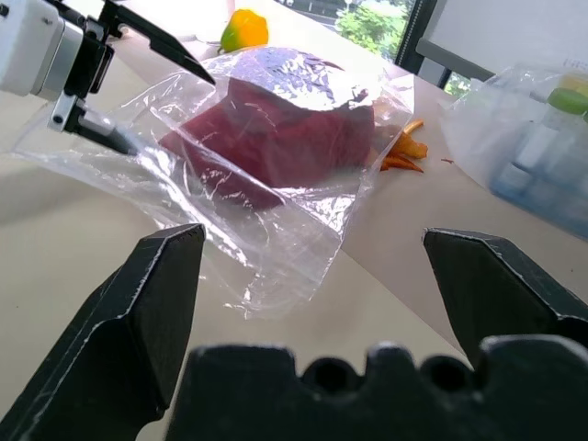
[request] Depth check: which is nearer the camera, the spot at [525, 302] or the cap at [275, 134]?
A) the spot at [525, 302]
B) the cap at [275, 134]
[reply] A
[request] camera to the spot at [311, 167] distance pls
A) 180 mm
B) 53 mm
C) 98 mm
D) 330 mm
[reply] D
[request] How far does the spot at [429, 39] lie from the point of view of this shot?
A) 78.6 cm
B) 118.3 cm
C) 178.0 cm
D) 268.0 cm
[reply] A
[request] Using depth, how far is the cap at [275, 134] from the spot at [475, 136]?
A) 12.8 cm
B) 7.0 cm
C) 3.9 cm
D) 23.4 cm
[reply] D
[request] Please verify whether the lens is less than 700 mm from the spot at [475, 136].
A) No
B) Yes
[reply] B
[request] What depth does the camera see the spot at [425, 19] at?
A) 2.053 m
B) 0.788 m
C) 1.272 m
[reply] B
